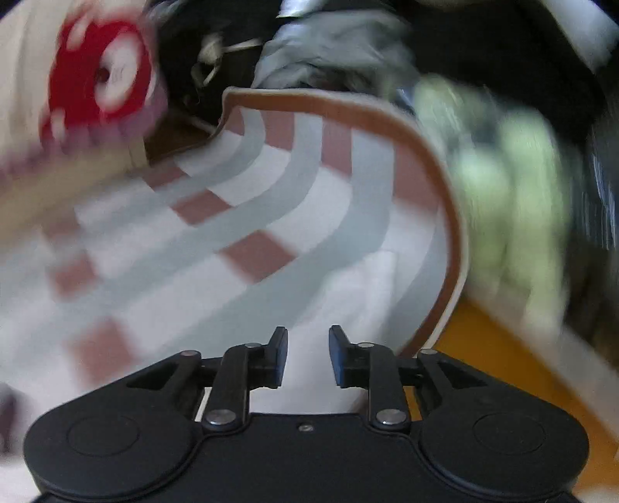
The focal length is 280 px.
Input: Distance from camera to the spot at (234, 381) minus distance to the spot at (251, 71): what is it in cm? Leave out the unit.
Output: -31.5
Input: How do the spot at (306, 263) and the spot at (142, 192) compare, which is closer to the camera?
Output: spot at (306, 263)
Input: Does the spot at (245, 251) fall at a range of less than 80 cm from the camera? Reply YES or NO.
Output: YES
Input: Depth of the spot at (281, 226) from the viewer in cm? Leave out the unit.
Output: 36.8
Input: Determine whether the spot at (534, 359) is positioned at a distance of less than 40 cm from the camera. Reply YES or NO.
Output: YES
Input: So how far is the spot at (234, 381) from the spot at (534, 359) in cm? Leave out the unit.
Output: 32.7
